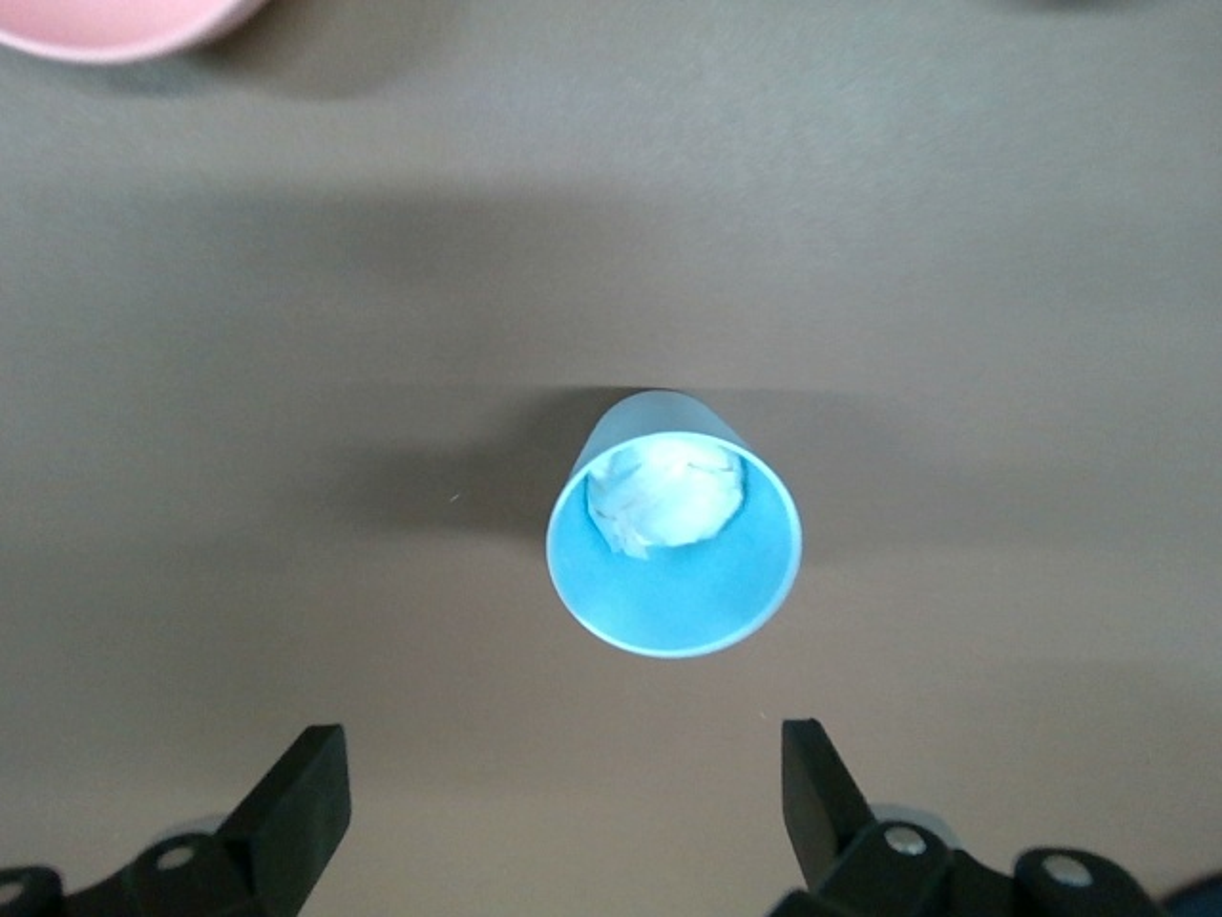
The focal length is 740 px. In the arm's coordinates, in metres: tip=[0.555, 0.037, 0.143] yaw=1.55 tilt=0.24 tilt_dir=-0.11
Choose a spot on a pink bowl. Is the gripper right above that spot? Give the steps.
Pink bowl: pixel (128, 37)
Where the gripper would land: (588, 525)
Offset right in the image ~ -0.135 m
Offset up in the image ~ 0.157 m
Image right, in the arm's axes = (cos(yaw), sin(yaw)) = (cos(1.55), sin(1.55)) = (0.021, 1.000)
Image up, in the arm's axes = (-sin(yaw), cos(yaw)) = (-1.000, 0.021)
Move = offset right * image right + offset up * image up = -0.135 * (0.021, 1.000) + 0.157 * (-1.000, 0.021) = (-0.160, -0.132) m
Goal = tip + move = (0.555, 0.037) + (-0.160, -0.132) = (0.395, -0.095) m
Length of the move = sqrt((-0.160)**2 + (-0.132)**2) = 0.207 m
Lined up (within 0.02 m)? 0.207 >= 0.02, so no
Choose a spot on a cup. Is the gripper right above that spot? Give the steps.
Cup: pixel (680, 602)
Where the gripper would land: (588, 525)
Offset right in the image ~ 0.032 m
Offset up in the image ~ -0.020 m
Image right, in the arm's axes = (cos(yaw), sin(yaw)) = (cos(1.55), sin(1.55)) = (0.021, 1.000)
Image up, in the arm's axes = (-sin(yaw), cos(yaw)) = (-1.000, 0.021)
Move = offset right * image right + offset up * image up = 0.032 * (0.021, 1.000) + (-0.020) * (-1.000, 0.021) = (0.021, 0.032) m
Goal = tip + move = (0.555, 0.037) + (0.021, 0.032) = (0.576, 0.069) m
Length of the move = sqrt(0.021**2 + 0.032**2) = 0.038 m
Lined up (within 0.02 m)? 0.038 >= 0.02, so no
